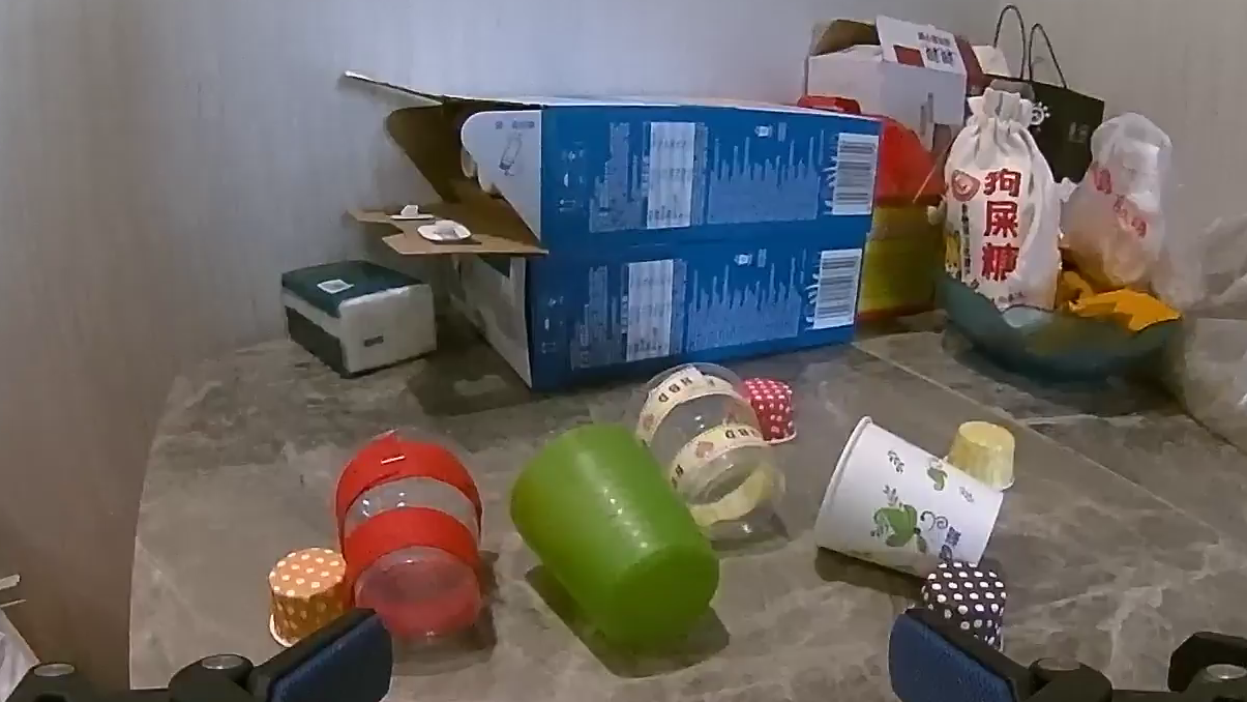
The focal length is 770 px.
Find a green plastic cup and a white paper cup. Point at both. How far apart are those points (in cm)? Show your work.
Green plastic cup: at (595, 505), depth ≈ 31.7 cm
White paper cup: at (894, 505), depth ≈ 34.2 cm
Offset across the image ≈ 13.6 cm
Depth offset = 34.2 − 31.7 = 2.5 cm
Straight-line distance = √(offset across the image² + depth offset²) = √(13.6² + 2.5²) = 13.8 cm
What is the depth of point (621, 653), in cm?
32.1
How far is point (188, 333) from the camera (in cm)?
63.3
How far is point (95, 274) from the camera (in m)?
0.563
